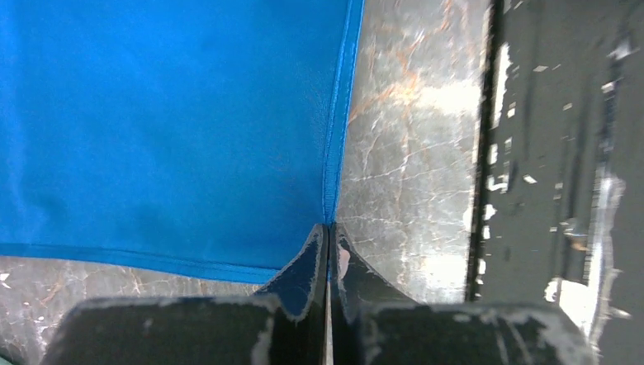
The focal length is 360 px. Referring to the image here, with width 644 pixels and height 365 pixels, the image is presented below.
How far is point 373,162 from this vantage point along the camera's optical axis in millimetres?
216

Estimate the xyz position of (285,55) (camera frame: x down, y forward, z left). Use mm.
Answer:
(-76, 216, 22)

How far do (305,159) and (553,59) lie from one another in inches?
5.94

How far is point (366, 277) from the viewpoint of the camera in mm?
89

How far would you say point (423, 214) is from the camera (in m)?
0.213

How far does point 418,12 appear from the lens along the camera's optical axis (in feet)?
0.674

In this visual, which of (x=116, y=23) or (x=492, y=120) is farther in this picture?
(x=116, y=23)

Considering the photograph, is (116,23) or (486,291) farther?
(116,23)

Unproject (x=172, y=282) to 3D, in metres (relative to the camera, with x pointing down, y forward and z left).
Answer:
(0.068, 0.247, 0.103)

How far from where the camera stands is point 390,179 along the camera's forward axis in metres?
0.215

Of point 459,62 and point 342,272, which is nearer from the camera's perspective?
point 342,272

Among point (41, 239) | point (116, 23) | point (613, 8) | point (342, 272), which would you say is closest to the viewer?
point (342, 272)

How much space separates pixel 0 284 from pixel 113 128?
157mm

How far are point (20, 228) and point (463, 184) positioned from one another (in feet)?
0.999

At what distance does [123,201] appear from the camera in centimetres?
24.4

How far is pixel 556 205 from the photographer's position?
198 millimetres

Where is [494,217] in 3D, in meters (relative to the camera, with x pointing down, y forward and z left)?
(0.021, 0.205, -0.102)

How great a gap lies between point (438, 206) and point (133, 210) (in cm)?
19.9

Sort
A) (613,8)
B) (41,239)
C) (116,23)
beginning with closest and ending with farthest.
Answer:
(613,8) < (116,23) < (41,239)

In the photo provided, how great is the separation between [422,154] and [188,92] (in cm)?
15.0

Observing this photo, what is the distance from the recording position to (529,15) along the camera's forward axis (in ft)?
0.636

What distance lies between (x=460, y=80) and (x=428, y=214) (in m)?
0.080

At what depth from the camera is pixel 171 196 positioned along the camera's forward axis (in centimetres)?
23.7
